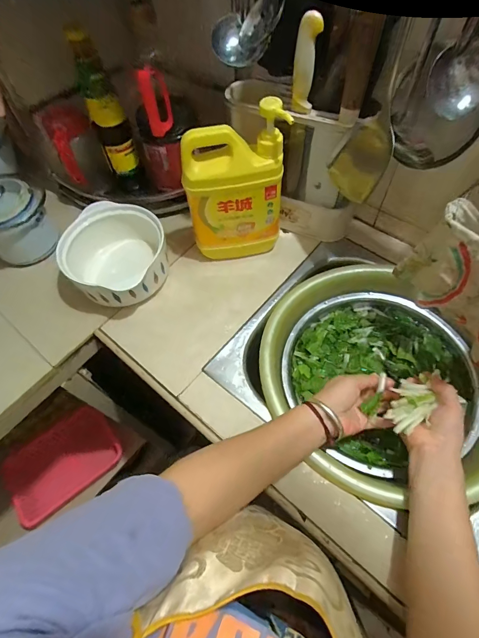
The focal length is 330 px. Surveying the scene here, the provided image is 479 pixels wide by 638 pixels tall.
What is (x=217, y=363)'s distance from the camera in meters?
0.523

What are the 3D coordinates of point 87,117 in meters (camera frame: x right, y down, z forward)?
(-0.272, -0.362, 0.598)

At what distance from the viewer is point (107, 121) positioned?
23.47 inches

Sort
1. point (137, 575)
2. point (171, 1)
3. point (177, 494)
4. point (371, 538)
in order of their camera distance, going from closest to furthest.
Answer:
point (137, 575)
point (177, 494)
point (371, 538)
point (171, 1)

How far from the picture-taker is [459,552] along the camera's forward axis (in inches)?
12.63

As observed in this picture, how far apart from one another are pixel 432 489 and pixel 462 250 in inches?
10.55

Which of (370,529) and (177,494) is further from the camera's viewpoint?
(370,529)

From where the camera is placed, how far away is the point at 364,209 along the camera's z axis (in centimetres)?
60.7

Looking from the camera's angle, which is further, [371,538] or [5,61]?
[5,61]

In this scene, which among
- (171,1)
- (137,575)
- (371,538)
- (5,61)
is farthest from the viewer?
(5,61)

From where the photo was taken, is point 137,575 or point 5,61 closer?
point 137,575

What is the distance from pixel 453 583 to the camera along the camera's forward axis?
1.009 feet

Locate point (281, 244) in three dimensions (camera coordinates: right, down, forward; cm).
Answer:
(8.0, -14.1, 63.2)

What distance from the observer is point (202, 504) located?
32.5 centimetres

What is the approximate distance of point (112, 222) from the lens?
23.56 inches

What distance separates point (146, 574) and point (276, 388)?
12.11 inches

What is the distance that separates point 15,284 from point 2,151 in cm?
26.2

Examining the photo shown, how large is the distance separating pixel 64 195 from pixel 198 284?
1.157 feet

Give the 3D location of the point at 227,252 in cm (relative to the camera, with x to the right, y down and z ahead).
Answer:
(-2.2, -11.9, 59.8)

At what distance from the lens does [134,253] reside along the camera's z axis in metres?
0.642

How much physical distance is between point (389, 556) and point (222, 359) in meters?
0.322

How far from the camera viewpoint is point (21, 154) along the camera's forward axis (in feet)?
2.041

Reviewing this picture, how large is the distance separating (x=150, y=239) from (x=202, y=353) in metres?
0.265
